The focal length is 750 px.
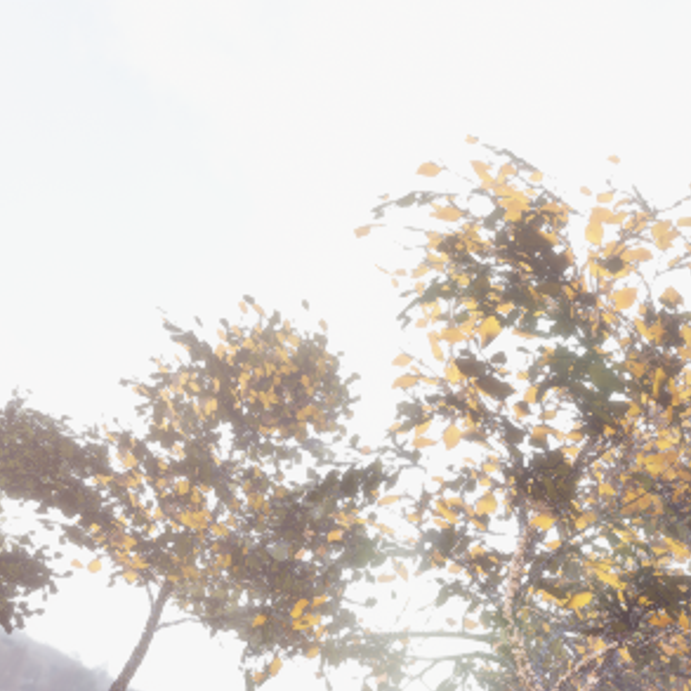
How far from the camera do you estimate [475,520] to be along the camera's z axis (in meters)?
24.1

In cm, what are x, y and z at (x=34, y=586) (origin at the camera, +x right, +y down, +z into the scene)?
(-1908, 1507, 4574)

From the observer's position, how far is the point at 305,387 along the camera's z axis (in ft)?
176

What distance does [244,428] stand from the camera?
5183cm

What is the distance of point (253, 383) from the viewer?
173 ft

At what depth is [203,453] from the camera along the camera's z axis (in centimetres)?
4428

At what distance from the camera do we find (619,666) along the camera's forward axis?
3702 centimetres

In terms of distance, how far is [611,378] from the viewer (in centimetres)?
2591

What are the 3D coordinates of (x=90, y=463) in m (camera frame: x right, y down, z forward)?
(-14.44, 7.07, 43.52)

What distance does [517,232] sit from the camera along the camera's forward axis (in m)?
23.5

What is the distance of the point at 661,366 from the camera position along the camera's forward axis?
999 inches

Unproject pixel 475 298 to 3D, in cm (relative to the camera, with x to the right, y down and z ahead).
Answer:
(434, -134, 2517)

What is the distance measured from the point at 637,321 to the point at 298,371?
103 ft
